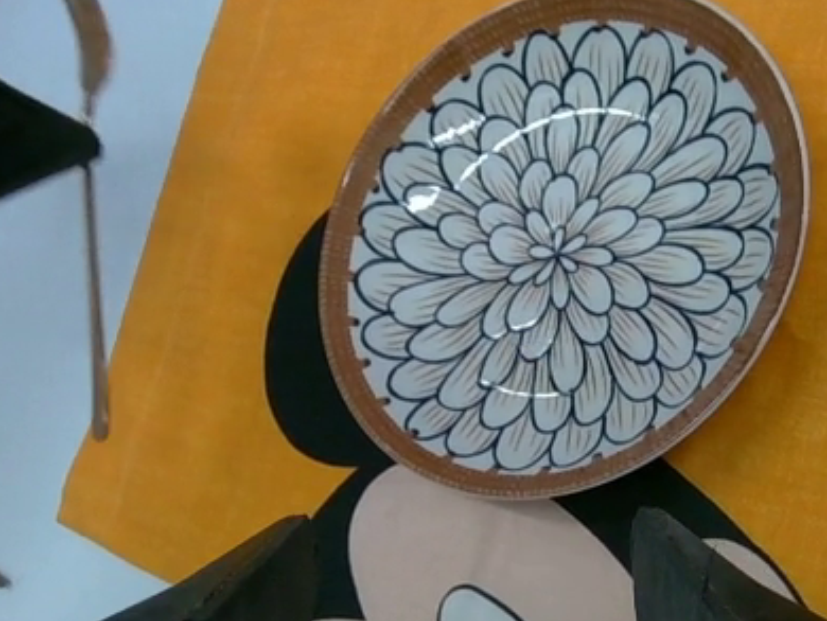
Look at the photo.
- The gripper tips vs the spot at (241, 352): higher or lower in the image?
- In the image, the gripper tips appear lower than the spot at (241, 352).
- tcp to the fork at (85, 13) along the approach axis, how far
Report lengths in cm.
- Approximately 28.5 centimetres.
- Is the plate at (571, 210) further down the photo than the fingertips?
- No.
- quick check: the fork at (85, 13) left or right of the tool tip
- Pretty sure it's left.
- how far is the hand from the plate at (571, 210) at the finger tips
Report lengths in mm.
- It measures 223 millimetres.
